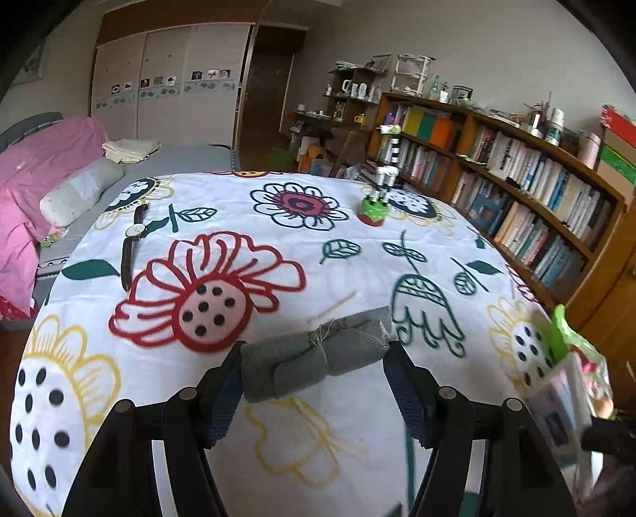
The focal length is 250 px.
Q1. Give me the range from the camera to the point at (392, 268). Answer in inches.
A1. 11.7 in

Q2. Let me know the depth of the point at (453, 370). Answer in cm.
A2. 20.3 cm

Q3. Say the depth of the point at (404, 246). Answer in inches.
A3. 13.6 in

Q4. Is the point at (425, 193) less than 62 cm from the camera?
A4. no

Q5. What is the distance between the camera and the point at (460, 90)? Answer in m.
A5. 0.889 m

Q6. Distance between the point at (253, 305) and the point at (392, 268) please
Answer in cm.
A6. 17.5 cm

